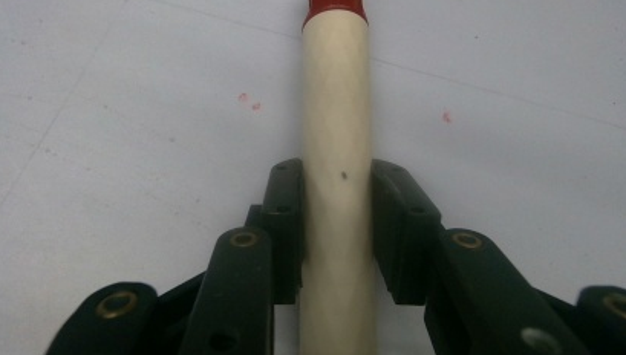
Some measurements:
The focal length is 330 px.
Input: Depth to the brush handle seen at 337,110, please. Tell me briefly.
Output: From the viewpoint of this photo, the brush handle seen at 337,110 is 92 millimeters away.
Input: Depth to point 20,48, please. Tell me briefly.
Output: From the viewpoint of this photo, point 20,48 is 126 millimeters away.
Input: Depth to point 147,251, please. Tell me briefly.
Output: From the viewpoint of this photo, point 147,251 is 106 millimeters away.
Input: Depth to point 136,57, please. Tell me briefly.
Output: From the viewpoint of this photo, point 136,57 is 128 millimeters away.
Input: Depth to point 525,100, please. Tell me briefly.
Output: From the viewpoint of this photo, point 525,100 is 132 millimeters away.
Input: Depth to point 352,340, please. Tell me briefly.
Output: From the viewpoint of this photo, point 352,340 is 78 millimeters away.
